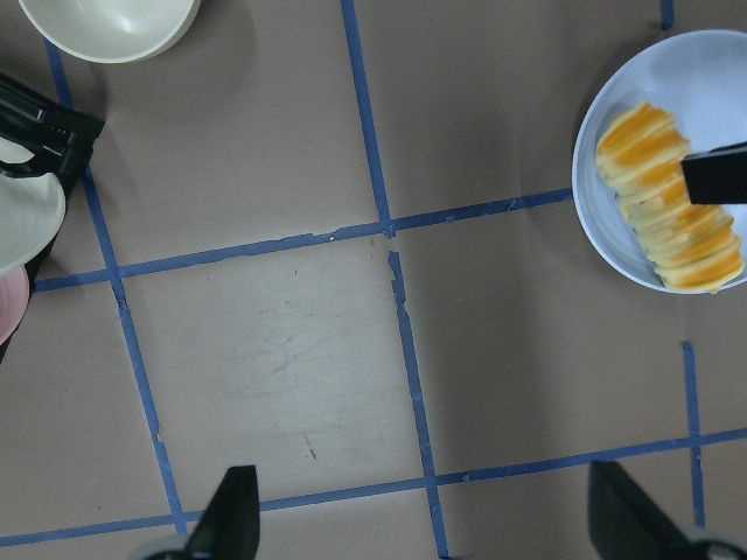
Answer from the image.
Q1. How close are the fingertips to the plate at (691,75), distance-wise?
A1. 417 millimetres.

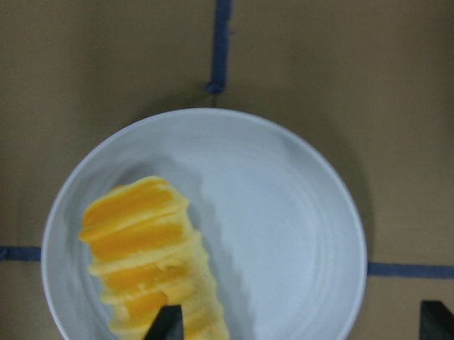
Q2. How close are the fingertips to the plate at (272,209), distance-wise?
A2. 107 millimetres.

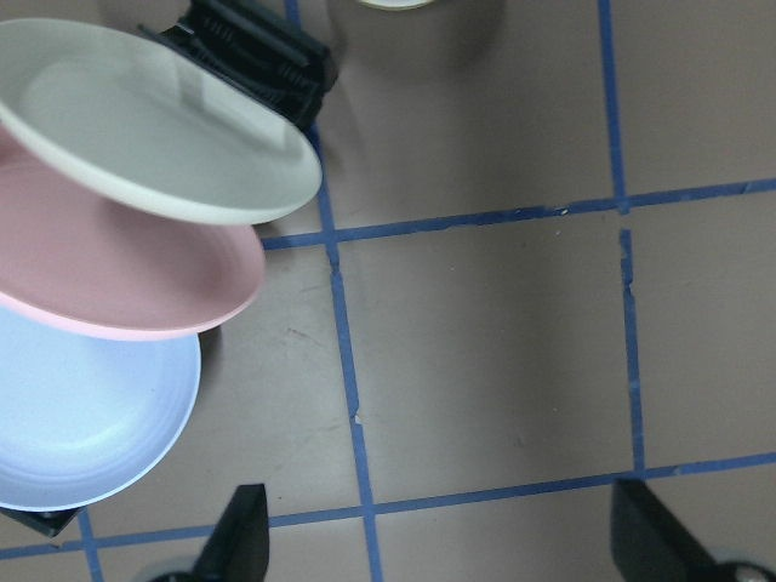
Q3. How close are the fingertips to the plate at (123,114), distance-wise?
A3. 302 millimetres.

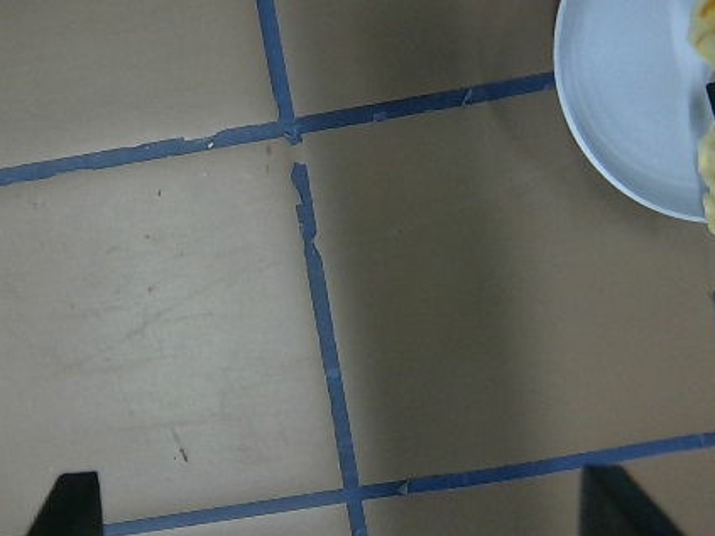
Q4. How close are the fingertips to the plate at (631,76), distance-wise?
A4. 373 millimetres.

